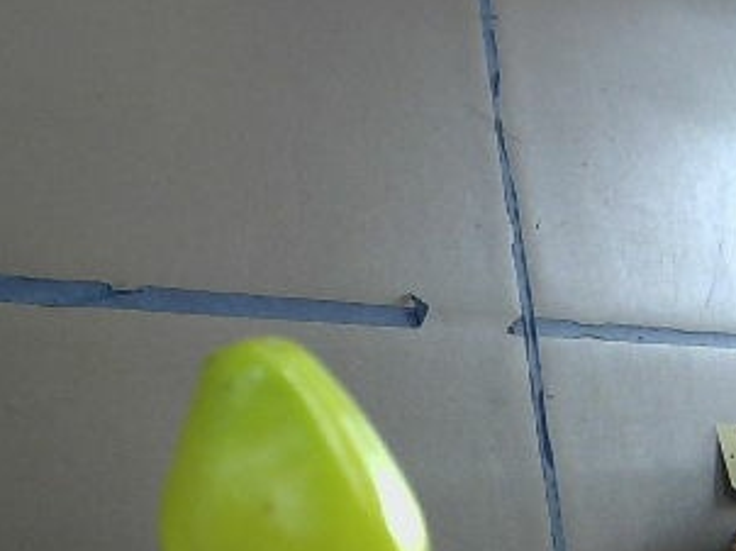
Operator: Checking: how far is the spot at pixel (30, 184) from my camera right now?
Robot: 40 centimetres
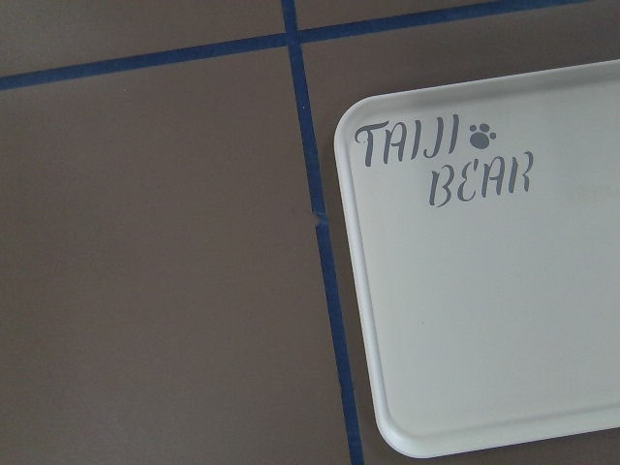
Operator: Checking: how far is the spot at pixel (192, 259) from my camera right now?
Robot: 34 centimetres
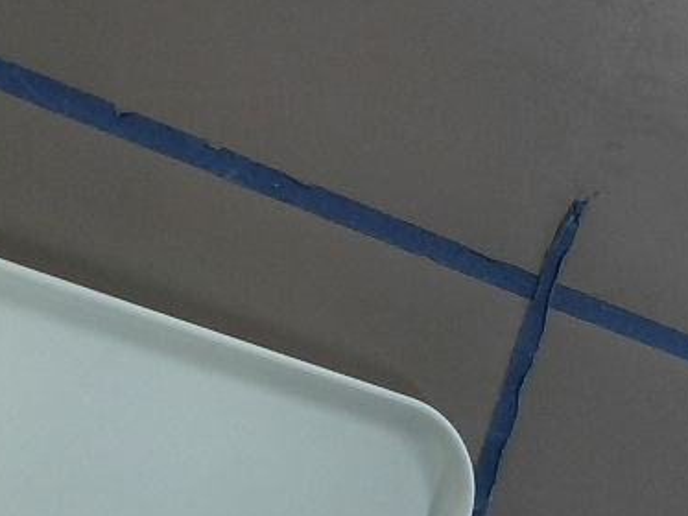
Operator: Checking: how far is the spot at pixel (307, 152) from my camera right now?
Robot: 30 centimetres
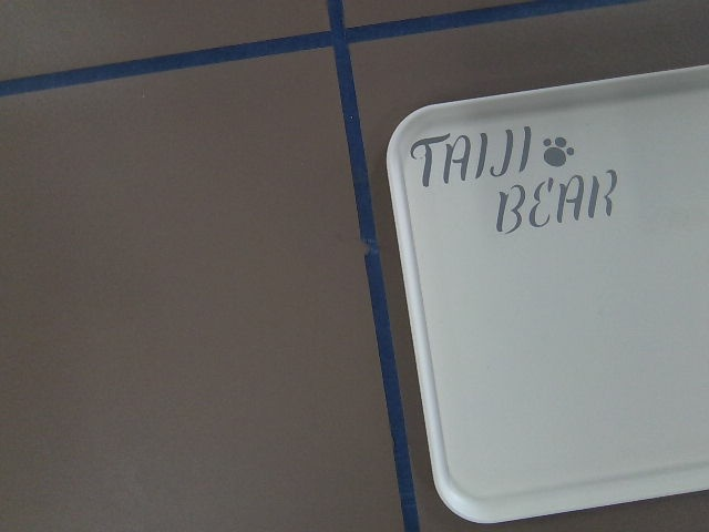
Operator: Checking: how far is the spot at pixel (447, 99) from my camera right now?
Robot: 33 centimetres
